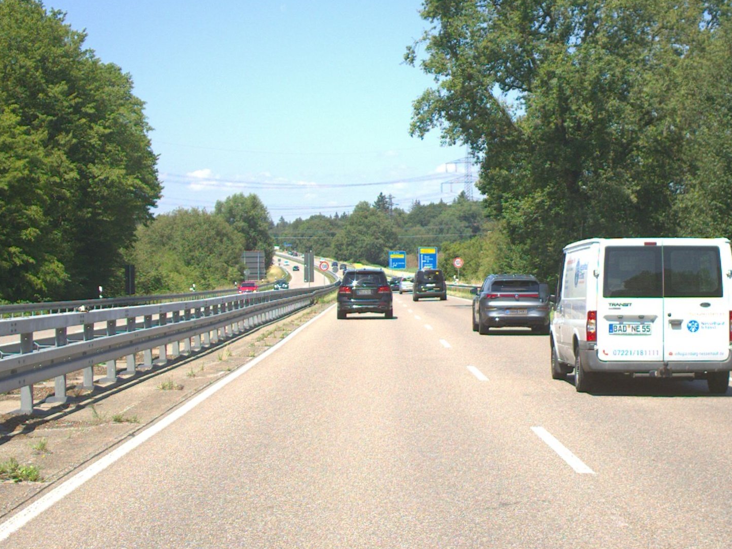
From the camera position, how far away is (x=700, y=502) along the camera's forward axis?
39.2ft

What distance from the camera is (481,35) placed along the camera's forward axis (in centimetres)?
7345

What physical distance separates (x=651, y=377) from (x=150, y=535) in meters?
10.9

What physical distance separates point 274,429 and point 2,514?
6.65m

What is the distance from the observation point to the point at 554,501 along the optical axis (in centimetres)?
1198

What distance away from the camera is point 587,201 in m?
77.4

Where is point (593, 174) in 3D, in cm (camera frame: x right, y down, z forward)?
(1023, -444, 7837)

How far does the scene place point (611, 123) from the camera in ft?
235

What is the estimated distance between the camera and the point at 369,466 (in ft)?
46.4

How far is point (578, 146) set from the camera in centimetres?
7800

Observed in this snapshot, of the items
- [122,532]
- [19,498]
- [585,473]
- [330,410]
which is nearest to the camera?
[122,532]

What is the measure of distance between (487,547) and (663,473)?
417 centimetres

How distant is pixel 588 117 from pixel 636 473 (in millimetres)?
58297

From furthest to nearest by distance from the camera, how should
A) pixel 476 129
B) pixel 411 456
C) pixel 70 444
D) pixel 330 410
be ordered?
pixel 476 129 > pixel 330 410 > pixel 70 444 > pixel 411 456

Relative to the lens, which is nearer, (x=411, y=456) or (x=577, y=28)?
(x=411, y=456)

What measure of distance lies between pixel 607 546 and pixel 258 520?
2300mm

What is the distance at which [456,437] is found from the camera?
16.9m

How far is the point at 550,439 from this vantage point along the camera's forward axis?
54.6 ft

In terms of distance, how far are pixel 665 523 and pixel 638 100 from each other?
63298mm

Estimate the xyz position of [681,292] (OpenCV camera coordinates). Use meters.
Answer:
(3.68, 0.20, 20.32)

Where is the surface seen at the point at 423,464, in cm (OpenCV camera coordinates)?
(48, 156, 1451)

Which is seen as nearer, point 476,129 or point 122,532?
point 122,532

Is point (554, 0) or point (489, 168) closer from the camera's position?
point (554, 0)
